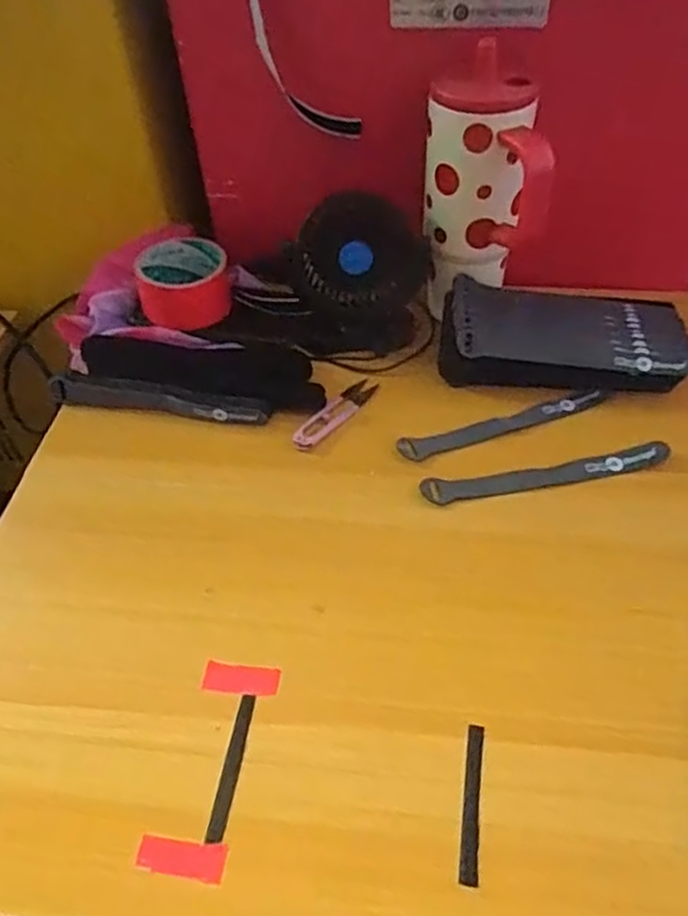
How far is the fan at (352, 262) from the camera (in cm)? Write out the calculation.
Endpoints: (356, 189), (356, 350)
Physical size ≈ 14.5 cm
Size in the image = 350 − 189 = 161 px
Focal length ≈ 700 px
Distance = focal length × physical size / size in the image = 700 × 14.5 / 161 = 63.0 cm
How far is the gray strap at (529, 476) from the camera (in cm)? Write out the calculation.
Endpoints: (420, 494), (671, 453)
Physical size ≈ 19.7 cm
Size in the image = √((671 − 420)² + (494 − 453)²) = 254 px
Distance = focal length × physical size / size in the image = 700 × 19.7 / 254 = 54.3 cm
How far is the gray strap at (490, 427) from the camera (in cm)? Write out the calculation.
Endpoints: (398, 453), (607, 399)
Physical size ≈ 17.9 cm
Size in the image = √((607 − 398)² + (453 − 399)²) = 216 px
Distance = focal length × physical size / size in the image = 700 × 17.9 / 216 = 58.0 cm
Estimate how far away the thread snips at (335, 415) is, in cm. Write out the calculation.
Endpoints: (297, 449), (375, 383)
Physical size ≈ 8.7 cm
Size in the image = √((375 − 297)² + (449 − 383)²) = 102 px
Distance = focal length × physical size / size in the image = 700 × 8.7 / 102 = 59.7 cm
